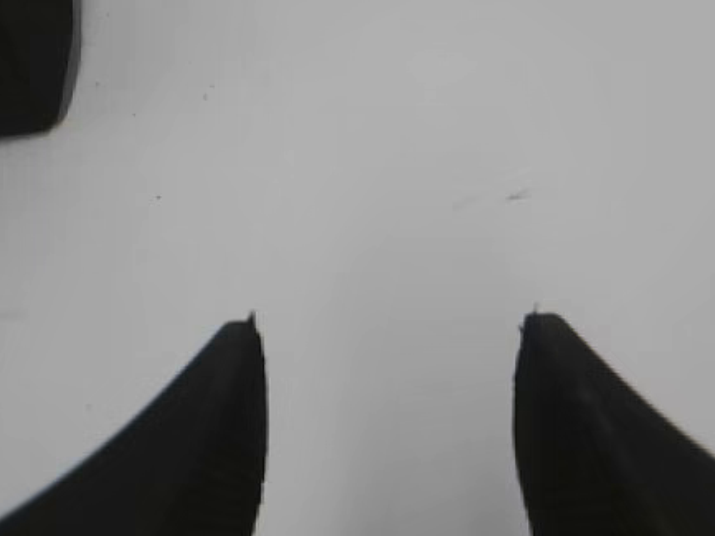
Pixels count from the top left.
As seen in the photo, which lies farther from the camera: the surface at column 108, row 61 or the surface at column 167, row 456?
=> surface at column 108, row 61
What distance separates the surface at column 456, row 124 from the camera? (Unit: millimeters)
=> 420
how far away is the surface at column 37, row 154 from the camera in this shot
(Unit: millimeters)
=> 406
